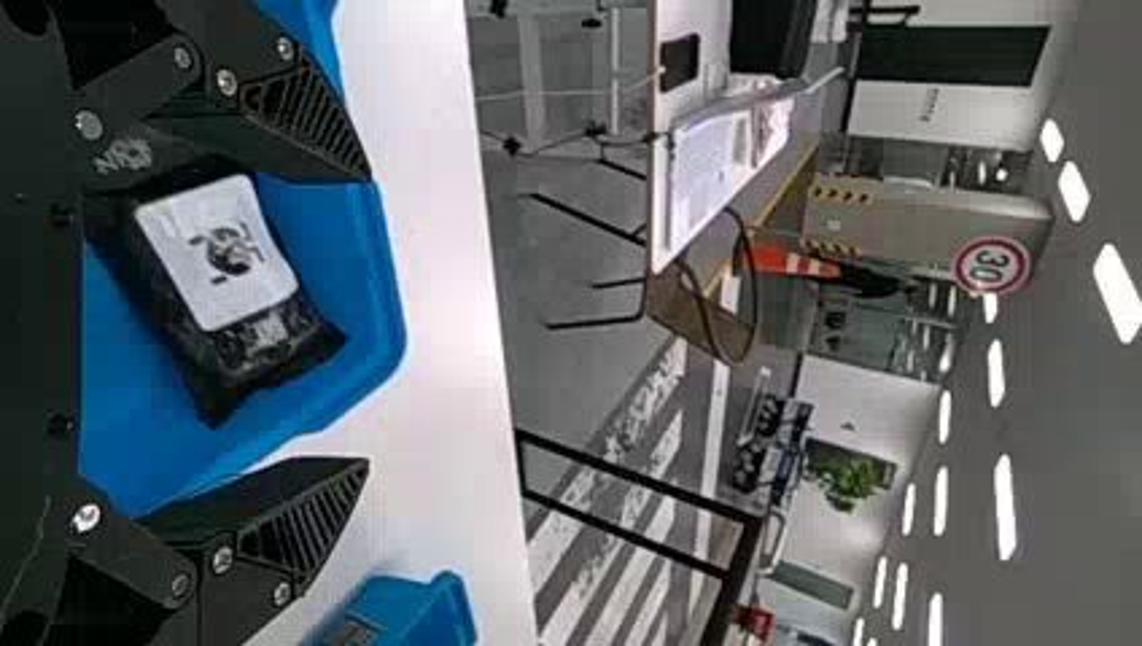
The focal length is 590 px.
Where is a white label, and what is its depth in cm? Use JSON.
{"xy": [203, 224], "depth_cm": 28.1}
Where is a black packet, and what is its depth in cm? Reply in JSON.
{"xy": [241, 356], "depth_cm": 29.7}
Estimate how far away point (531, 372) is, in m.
2.258
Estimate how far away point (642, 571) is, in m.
4.474
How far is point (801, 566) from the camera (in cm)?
847.0
